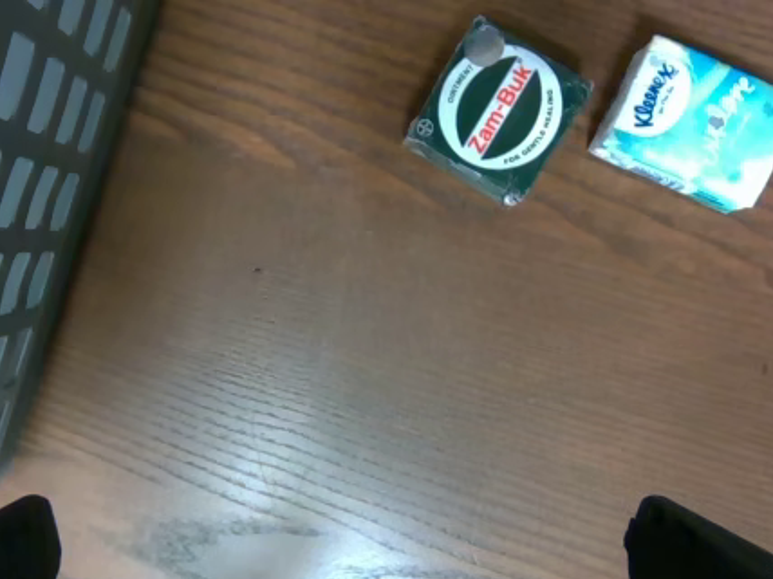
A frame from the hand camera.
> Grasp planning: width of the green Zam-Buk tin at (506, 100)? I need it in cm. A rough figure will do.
Somewhere near 6 cm.
